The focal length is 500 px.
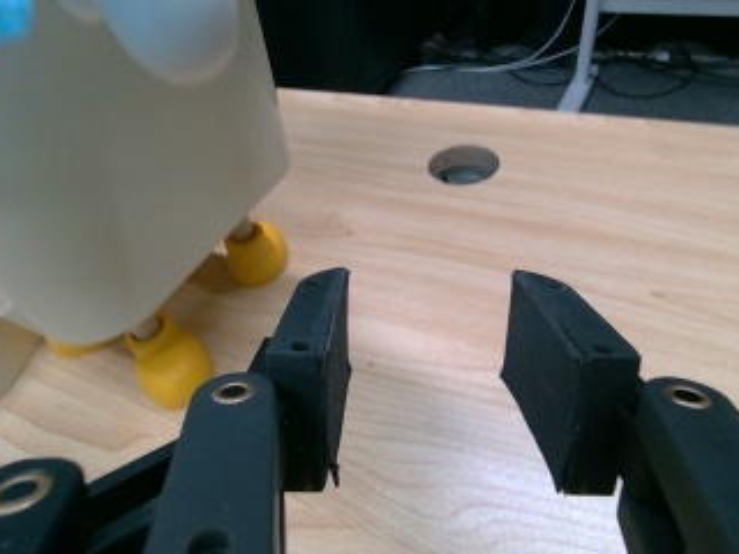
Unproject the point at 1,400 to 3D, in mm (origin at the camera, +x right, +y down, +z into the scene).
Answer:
(-196, 66, 271)

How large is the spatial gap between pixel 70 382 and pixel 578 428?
0.278 meters

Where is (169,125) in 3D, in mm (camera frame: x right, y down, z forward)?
(-69, -53, 176)

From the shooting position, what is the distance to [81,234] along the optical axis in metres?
0.162

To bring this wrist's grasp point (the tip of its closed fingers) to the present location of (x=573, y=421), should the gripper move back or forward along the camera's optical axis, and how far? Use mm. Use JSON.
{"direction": "back", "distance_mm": 39}

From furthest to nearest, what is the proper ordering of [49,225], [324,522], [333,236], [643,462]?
[333,236], [324,522], [49,225], [643,462]

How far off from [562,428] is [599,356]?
0.015m

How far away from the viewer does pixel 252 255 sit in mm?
289

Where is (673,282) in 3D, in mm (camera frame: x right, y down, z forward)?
(156, 3, 251)

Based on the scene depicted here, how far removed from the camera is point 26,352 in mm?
285

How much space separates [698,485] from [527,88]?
6.024ft

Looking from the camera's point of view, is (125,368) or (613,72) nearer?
(125,368)

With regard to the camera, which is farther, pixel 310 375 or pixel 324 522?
pixel 324 522

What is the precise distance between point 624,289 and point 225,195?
20.0cm

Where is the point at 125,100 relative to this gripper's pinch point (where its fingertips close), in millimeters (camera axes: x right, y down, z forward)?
(-88, -61, 46)

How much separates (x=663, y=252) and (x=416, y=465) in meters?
0.176

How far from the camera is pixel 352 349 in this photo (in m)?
0.255

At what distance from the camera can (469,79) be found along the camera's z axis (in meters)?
1.796

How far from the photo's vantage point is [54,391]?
270mm

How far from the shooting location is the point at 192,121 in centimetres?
18.4

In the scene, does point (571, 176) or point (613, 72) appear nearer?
point (571, 176)

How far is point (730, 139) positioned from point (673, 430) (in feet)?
1.155

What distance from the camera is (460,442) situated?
212 millimetres

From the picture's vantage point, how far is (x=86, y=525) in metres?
0.059

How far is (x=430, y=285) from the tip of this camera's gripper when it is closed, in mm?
167

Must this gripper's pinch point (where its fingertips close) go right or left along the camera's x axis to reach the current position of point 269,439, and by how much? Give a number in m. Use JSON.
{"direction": "left", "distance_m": 0.024}

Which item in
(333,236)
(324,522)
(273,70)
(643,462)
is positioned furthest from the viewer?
(273,70)
